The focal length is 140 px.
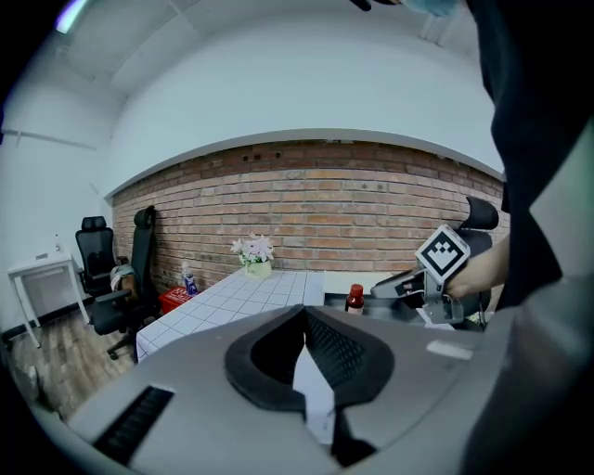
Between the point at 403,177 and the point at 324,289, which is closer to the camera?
the point at 324,289

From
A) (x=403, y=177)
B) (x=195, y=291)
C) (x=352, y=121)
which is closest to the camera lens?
(x=352, y=121)

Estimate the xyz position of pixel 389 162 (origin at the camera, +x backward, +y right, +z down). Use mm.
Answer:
(-618, 484, -395)

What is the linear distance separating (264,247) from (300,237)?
203 mm

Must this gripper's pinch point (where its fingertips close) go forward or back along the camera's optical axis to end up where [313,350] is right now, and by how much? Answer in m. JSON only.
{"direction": "back", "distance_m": 0.026}

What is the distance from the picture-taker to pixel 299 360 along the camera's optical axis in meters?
0.220

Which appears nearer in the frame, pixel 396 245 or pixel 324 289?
pixel 324 289

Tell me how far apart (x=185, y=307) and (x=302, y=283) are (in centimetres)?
44.6

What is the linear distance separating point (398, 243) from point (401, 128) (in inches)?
22.63

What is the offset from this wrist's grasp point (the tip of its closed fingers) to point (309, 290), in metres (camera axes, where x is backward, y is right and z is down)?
(-0.409, 0.035, 0.156)

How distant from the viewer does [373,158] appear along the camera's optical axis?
2.059 ft

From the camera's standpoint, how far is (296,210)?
70.7 centimetres

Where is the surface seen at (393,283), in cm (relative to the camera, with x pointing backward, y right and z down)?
(-22.0, 17.3, 8.5)

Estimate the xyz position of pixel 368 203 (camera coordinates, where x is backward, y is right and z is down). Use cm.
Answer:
(-65.5, 35.7, -16.9)

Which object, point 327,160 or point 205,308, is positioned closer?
point 205,308

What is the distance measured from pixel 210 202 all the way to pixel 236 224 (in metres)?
0.237

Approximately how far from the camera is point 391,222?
648 mm

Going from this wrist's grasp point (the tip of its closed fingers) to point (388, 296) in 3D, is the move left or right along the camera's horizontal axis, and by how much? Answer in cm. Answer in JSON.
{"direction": "right", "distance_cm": 16.3}

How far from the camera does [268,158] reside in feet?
2.302

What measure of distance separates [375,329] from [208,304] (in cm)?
49.2

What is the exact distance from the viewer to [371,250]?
2.214 feet

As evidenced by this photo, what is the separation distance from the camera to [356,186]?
0.655 m

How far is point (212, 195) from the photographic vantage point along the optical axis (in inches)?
30.25

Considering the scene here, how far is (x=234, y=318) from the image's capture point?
33.4cm

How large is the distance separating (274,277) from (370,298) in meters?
0.425

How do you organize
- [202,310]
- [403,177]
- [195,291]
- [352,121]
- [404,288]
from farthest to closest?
1. [195,291]
2. [403,177]
3. [352,121]
4. [202,310]
5. [404,288]

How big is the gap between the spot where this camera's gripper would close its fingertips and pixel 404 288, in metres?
0.208
